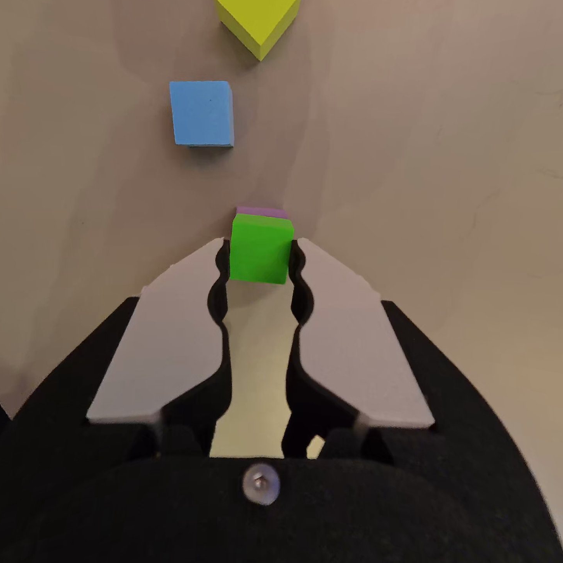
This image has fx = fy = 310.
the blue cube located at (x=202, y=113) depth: 131 mm
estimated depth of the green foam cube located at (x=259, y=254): 131 mm
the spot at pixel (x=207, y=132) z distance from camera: 134 mm
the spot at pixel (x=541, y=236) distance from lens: 190 mm
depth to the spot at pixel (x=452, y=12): 145 mm
